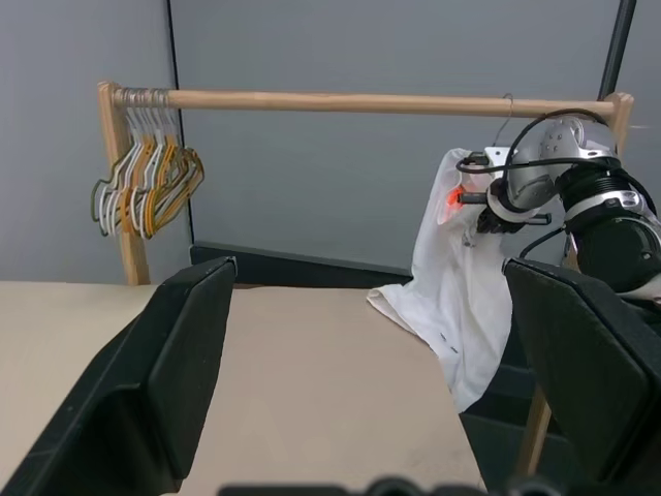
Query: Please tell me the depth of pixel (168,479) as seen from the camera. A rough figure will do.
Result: 7 cm.
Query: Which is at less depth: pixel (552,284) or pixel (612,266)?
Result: Pixel (552,284).
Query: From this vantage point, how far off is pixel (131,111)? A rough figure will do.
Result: 65 cm.
